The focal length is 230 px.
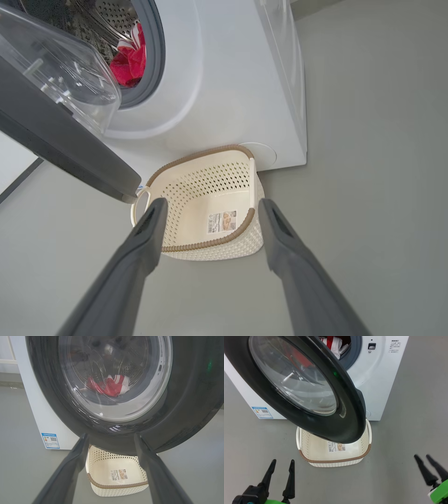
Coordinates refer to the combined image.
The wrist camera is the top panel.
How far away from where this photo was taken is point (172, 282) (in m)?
0.526

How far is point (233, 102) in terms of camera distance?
410 millimetres

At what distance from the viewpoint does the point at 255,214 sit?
0.367 meters

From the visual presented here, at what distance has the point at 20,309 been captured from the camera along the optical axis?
0.697m

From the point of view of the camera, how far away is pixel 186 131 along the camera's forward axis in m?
0.491

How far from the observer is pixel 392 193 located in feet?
1.439

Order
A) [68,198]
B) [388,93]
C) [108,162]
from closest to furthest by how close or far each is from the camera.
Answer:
[108,162], [388,93], [68,198]

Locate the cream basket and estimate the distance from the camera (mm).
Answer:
(206, 224), 573 mm

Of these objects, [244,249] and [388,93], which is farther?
[388,93]

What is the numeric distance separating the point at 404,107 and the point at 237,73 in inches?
16.22

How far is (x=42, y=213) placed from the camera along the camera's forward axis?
104.4cm

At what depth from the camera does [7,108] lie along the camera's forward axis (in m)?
0.143

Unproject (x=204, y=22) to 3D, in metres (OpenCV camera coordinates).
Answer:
(-0.025, -0.196, 0.304)

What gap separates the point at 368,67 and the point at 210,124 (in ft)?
1.599

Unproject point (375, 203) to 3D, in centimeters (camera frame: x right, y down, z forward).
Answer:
(27.7, 6.5, 44.1)

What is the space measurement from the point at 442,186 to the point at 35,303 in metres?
1.106

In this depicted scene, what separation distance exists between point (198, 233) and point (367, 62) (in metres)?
0.649

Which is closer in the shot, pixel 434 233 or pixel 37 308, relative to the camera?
pixel 434 233
